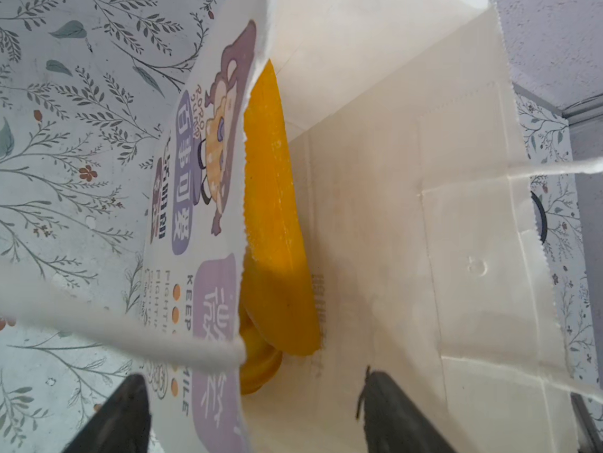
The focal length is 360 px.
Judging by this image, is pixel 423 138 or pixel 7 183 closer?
pixel 423 138

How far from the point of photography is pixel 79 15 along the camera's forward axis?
12.34 inches

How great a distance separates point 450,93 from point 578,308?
0.684 m

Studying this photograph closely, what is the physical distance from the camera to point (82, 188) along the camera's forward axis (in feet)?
0.990

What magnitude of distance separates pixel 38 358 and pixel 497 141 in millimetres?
344

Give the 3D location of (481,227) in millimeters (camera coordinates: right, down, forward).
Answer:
(78, -1, 167)

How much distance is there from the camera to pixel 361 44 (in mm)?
181

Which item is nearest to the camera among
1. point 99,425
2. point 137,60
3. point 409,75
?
point 99,425

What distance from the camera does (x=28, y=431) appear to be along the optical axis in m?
0.268

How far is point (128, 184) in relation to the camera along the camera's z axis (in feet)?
1.058

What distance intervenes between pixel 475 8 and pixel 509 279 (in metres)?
0.110

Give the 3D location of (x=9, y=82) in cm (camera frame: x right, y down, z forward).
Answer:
(-25.8, -11.9, 27.9)

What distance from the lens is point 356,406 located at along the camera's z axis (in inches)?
8.05

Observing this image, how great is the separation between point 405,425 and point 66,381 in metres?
0.307

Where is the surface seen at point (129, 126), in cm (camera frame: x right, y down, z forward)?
(-17.1, -9.3, 32.8)

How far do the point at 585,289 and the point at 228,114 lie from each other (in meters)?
0.818

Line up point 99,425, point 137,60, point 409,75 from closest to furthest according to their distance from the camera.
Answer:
point 99,425 < point 409,75 < point 137,60

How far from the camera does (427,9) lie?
158 mm

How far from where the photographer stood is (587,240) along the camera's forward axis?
79.0 centimetres

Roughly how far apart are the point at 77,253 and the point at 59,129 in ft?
0.353

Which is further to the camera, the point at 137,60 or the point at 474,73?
the point at 137,60

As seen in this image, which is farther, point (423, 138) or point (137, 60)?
point (137, 60)

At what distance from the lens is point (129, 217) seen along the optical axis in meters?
0.321
